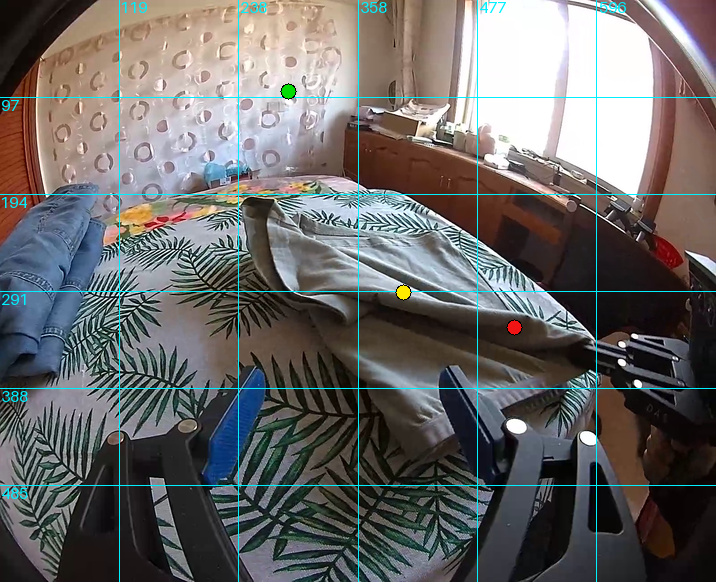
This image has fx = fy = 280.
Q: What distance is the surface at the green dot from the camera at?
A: approx. 1614 mm
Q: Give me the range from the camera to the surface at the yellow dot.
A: approx. 231 mm
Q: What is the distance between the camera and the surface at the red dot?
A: approx. 205 mm
